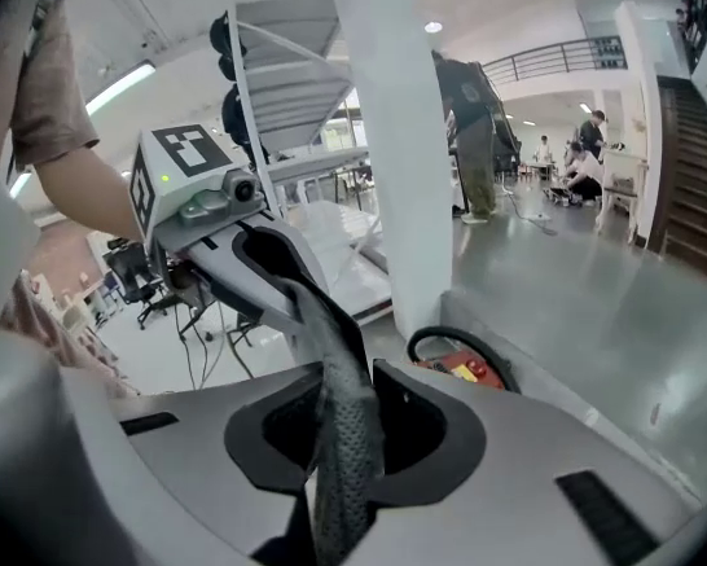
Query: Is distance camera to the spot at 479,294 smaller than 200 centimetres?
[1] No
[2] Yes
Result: 2
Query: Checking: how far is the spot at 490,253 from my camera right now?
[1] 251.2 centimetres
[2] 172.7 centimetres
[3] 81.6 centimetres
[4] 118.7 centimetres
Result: 4
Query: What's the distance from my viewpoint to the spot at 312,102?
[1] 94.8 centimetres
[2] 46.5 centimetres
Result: 1
